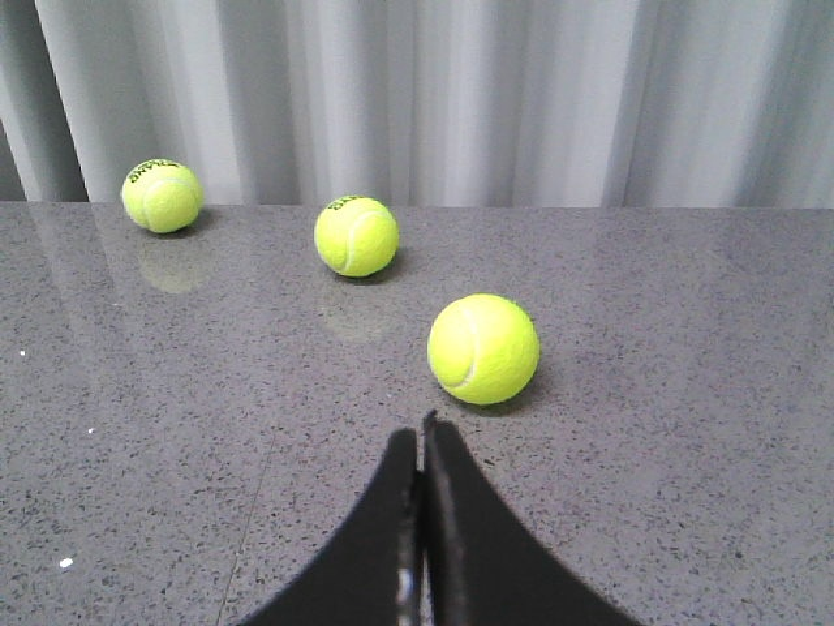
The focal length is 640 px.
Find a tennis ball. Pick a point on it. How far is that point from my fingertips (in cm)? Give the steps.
Where the fingertips would meet: at (425, 472), depth ≈ 11.7 cm
Tennis ball: at (482, 338), depth ≈ 36.3 cm
Forward = object depth − fingertip depth = 36.3 − 11.7 = 24.6 cm
Right of the fingertips ≈ 3.4 cm
Down from the fingertips ≈ -1.0 cm
Straight-line distance = √(forward² + right² + down²) = √(24.6² + 3.4² + (-1.0)²) = 24.9 cm
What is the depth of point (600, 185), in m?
0.676
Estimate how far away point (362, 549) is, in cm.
7.6
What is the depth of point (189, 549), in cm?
30.4
